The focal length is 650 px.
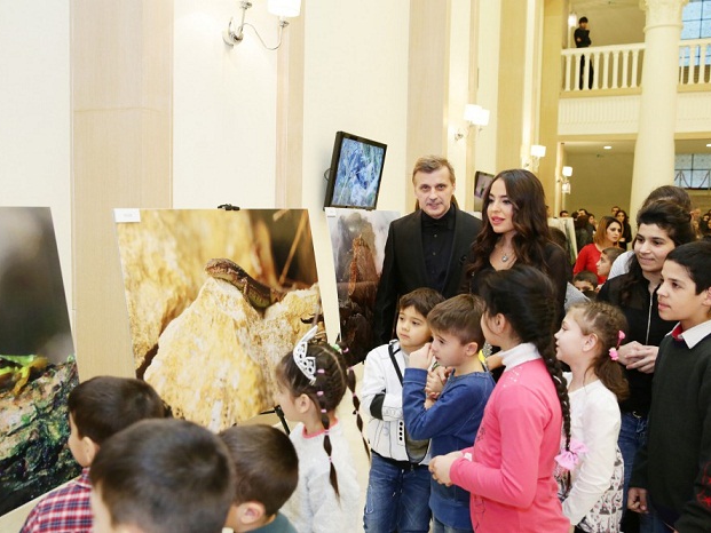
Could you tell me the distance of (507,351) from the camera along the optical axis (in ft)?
7.58

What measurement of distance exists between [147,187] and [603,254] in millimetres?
4794

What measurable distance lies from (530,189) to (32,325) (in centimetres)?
244

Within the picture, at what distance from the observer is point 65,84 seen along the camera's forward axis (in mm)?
3905

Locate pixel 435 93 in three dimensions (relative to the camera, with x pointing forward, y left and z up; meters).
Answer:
(8.99, -1.10, 2.38)

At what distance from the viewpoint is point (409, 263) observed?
13.9 ft

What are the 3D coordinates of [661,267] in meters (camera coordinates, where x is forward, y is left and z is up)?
(3.26, -1.51, 0.00)

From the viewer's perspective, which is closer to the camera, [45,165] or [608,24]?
[45,165]

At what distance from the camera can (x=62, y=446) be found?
2841 millimetres

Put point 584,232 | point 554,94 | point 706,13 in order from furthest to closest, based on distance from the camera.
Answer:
point 706,13 → point 554,94 → point 584,232

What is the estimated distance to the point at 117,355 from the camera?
3863mm

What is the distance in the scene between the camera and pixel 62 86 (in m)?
3.89

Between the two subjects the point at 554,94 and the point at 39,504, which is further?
the point at 554,94

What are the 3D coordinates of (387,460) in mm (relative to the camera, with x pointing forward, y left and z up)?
(3113, -152, -924)

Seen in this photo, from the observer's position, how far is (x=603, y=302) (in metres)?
3.30

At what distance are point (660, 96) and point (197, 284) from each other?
46.9ft

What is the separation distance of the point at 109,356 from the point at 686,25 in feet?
83.6

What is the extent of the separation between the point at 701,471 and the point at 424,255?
2.09 metres

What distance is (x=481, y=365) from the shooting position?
278 cm

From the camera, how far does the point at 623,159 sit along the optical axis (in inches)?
1026

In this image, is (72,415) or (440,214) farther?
(440,214)

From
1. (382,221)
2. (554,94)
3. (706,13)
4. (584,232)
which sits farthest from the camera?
(706,13)

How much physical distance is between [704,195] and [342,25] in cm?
2279
